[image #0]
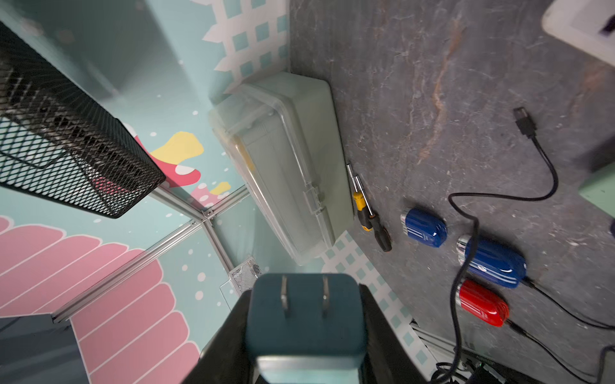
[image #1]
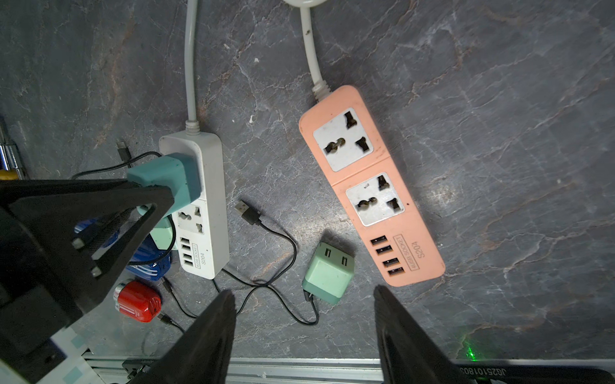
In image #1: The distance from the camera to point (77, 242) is fourteen centimetres.
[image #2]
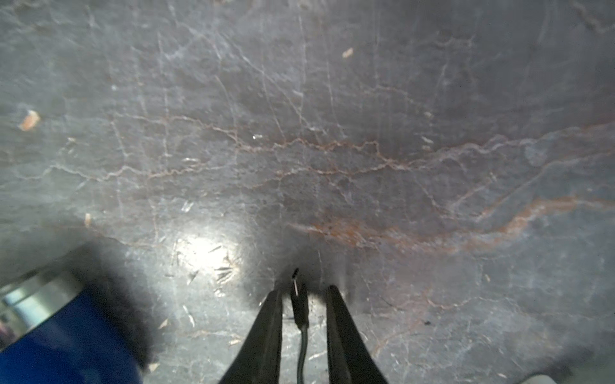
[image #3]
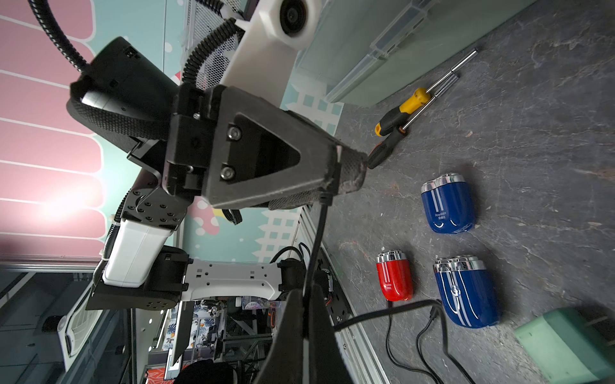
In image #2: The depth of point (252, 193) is nine centimetres.
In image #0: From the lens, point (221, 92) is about forty-nine centimetres away.
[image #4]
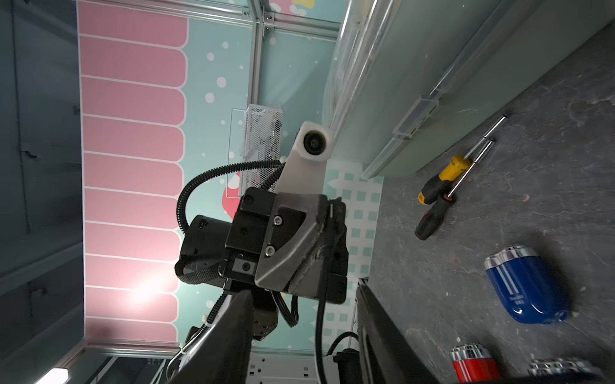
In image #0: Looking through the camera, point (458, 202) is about thirty-one centimetres away.
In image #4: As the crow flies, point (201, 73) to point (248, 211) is sixty-four centimetres.
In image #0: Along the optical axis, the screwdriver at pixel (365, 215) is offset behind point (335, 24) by twenty-one centimetres.
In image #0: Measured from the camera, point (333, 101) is forty-two centimetres away.
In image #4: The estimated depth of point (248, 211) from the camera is eighteen centimetres.
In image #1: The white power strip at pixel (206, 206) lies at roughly twenty-three centimetres from the camera.
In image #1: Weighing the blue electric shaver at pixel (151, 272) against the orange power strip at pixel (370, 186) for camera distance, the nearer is the orange power strip.
